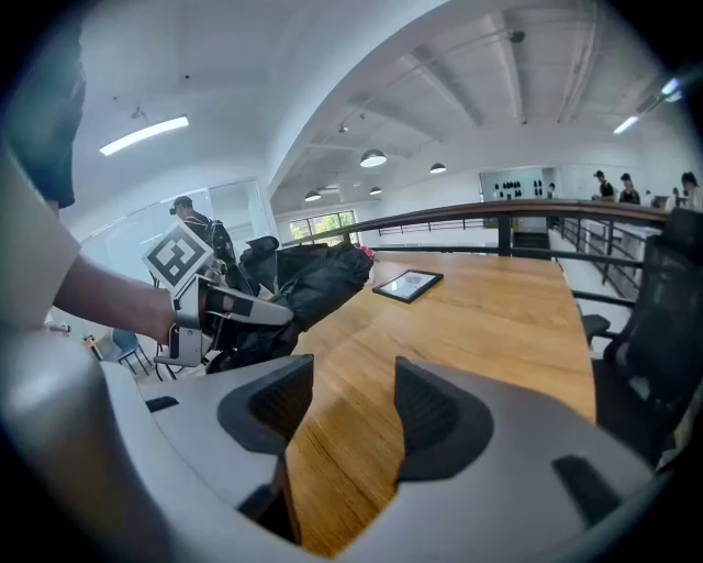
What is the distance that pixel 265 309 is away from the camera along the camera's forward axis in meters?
0.179

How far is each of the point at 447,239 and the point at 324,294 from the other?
623.6cm

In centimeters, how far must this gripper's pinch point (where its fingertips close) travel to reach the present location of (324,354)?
24.4

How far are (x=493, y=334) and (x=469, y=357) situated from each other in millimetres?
82

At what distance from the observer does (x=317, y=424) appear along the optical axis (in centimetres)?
18.3

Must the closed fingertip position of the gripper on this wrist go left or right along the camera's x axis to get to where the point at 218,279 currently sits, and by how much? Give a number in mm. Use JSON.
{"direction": "left", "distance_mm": 148}

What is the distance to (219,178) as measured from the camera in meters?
2.202

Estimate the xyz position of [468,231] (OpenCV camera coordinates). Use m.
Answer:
(3.787, -1.557, 4.712)

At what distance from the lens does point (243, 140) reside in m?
2.235

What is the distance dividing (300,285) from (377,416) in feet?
0.688

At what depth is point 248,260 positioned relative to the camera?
47.57 inches

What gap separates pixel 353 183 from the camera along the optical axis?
6.205 metres

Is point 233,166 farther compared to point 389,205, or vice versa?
point 389,205

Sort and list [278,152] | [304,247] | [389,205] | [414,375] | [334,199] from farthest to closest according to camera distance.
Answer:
[389,205]
[334,199]
[278,152]
[304,247]
[414,375]

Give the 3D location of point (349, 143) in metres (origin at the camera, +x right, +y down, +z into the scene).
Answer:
(-0.099, -3.830, 3.933)

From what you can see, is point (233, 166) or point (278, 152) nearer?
point (278, 152)

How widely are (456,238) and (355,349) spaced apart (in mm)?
6093

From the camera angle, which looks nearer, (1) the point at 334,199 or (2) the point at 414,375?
(2) the point at 414,375

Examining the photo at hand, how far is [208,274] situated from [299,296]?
0.383 feet

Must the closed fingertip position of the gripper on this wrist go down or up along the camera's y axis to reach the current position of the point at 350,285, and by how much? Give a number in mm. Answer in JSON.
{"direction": "up", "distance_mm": 43}

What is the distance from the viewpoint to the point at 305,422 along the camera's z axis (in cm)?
18.7

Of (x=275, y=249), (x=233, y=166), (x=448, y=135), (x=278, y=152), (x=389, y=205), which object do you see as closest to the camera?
(x=275, y=249)

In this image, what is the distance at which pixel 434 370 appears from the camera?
0.070 meters

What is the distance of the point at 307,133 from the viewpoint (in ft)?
4.800

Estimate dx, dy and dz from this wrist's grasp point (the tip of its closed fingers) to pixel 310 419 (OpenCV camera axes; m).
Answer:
(-0.055, 0.149, 0.085)

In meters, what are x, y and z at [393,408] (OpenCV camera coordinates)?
(0.055, 0.177, 0.189)

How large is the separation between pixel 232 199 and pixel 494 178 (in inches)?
282.69
